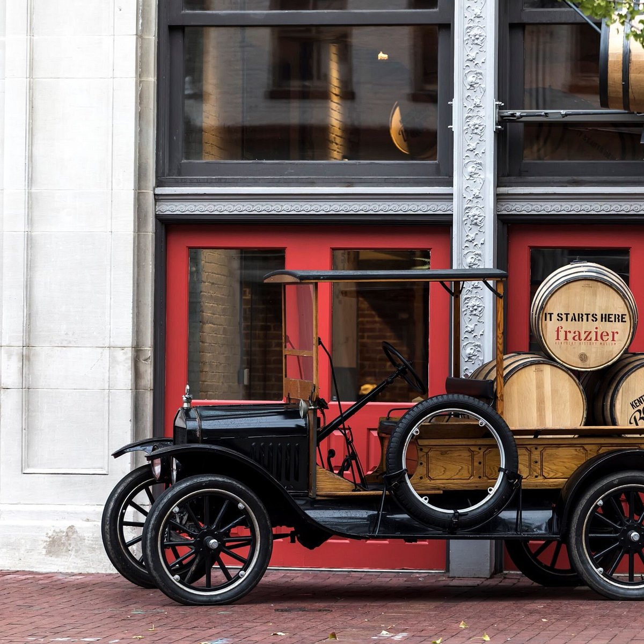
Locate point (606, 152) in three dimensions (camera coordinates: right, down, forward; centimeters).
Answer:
(228, -136, 1413)

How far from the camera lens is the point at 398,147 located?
47.2ft

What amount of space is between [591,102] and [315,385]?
4265 mm

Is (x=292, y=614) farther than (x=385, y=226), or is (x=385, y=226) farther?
(x=385, y=226)

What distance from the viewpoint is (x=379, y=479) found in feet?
39.9

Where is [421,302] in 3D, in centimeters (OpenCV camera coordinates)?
(80, -16, 1418)

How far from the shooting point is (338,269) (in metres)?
14.4

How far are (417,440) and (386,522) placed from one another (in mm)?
563

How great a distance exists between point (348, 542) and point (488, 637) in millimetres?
4456

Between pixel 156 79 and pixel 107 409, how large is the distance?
2716 millimetres

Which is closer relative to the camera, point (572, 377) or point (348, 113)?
point (572, 377)

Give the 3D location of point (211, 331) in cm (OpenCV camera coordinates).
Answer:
(-91, 8, 1444)

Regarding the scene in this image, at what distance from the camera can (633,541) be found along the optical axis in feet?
37.5

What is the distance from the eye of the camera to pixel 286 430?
11.5 metres

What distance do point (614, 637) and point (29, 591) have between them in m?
4.59

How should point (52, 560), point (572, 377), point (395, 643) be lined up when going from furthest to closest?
point (52, 560) > point (572, 377) > point (395, 643)

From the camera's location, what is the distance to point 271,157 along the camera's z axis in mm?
14536

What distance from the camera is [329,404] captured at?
46.1 ft

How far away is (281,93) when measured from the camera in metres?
14.6

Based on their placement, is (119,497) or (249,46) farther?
(249,46)

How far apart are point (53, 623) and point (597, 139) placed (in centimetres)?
622

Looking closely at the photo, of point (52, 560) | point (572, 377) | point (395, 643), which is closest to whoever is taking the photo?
point (395, 643)

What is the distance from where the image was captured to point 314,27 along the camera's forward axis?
14511 mm
